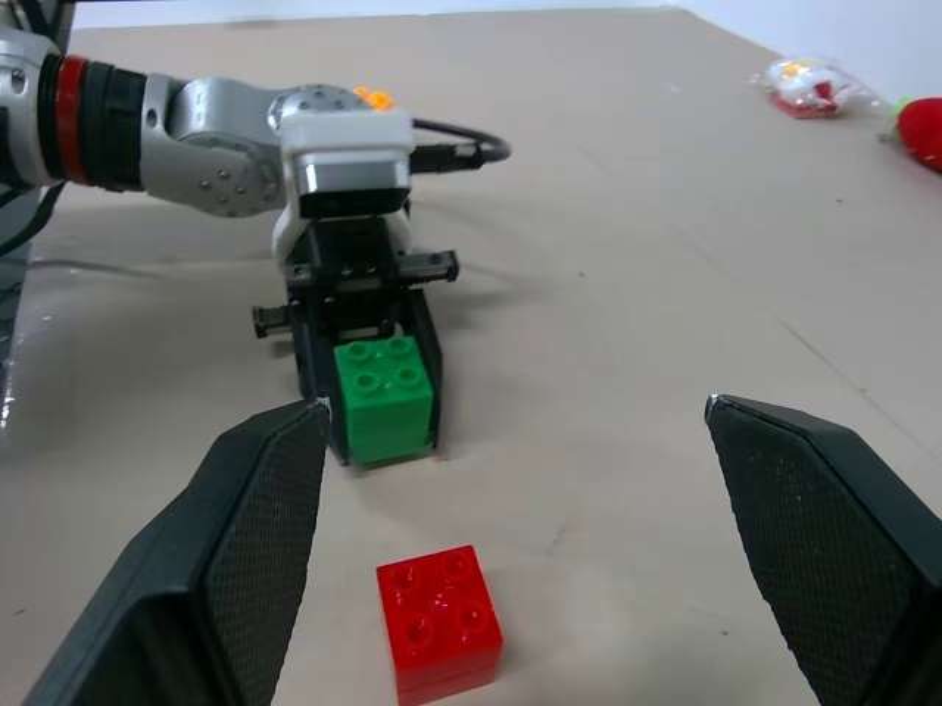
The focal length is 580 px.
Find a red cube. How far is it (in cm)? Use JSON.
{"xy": [437, 621], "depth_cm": 15.9}
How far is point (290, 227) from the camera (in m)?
0.244
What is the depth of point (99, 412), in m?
0.246
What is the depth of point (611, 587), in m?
0.203
